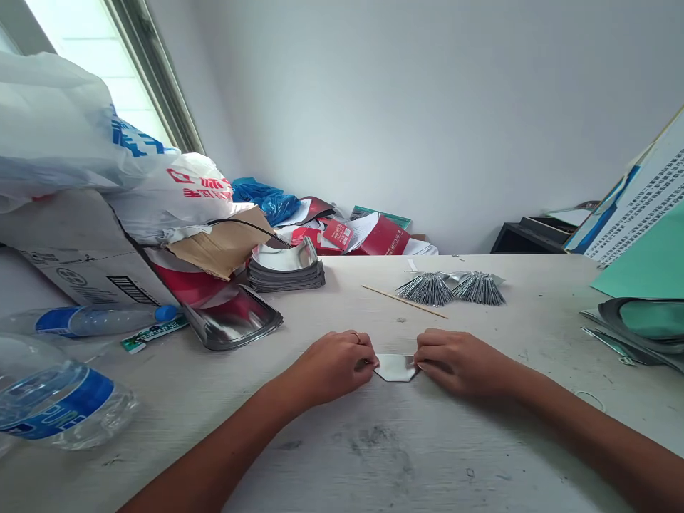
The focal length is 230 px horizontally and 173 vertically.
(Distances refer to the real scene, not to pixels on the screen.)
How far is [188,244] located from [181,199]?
99 mm

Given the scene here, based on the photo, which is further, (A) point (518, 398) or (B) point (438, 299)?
(B) point (438, 299)

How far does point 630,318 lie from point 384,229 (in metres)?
0.81

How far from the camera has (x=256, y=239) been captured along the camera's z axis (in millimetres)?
550

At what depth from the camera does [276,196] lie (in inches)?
38.44

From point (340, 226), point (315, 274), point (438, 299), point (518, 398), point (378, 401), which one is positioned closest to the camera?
point (518, 398)

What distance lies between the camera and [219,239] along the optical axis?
44.2cm

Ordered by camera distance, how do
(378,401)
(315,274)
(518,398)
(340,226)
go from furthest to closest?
(340,226) → (315,274) → (378,401) → (518,398)

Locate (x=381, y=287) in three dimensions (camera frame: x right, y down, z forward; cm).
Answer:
(8.8, 8.9, 48.8)

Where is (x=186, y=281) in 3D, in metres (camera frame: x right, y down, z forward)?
(-0.267, 0.057, 0.410)

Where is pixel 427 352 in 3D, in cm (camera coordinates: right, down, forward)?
(10.8, 16.1, 28.0)

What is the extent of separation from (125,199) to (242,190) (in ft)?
2.10

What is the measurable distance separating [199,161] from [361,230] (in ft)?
2.32

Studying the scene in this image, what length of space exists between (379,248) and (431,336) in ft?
2.37

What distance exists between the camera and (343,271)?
0.56 m

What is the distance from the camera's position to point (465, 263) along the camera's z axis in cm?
58.5

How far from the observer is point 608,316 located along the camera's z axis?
0.36 metres

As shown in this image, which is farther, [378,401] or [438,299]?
[438,299]

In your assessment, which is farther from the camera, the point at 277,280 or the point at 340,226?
the point at 340,226

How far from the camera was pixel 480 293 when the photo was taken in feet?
1.43

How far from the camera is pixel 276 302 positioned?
46.5 cm

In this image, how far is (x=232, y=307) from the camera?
1.363 ft

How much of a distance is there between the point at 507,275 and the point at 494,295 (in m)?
0.14
